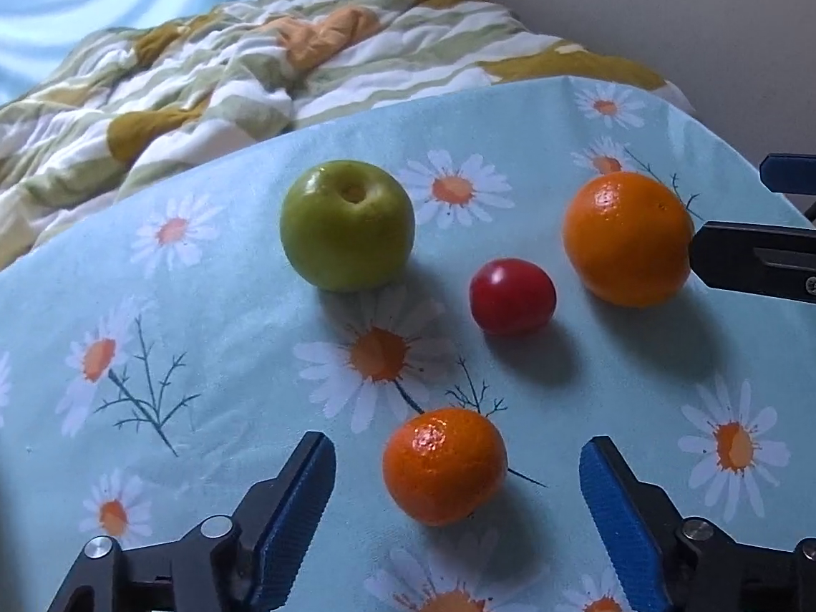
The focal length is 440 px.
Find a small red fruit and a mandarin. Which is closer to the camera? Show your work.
Small red fruit: at (511, 298), depth ≈ 15.9 cm
Mandarin: at (445, 466), depth ≈ 11.7 cm
Comparison: 11.7 < 15.9
Closer: mandarin
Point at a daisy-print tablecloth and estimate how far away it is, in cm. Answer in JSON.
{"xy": [234, 333], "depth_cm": 16.4}
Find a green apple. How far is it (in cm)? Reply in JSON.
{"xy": [346, 225], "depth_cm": 14.3}
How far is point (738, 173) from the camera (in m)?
0.22
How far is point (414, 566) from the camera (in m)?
0.13
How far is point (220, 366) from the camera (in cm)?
15.7
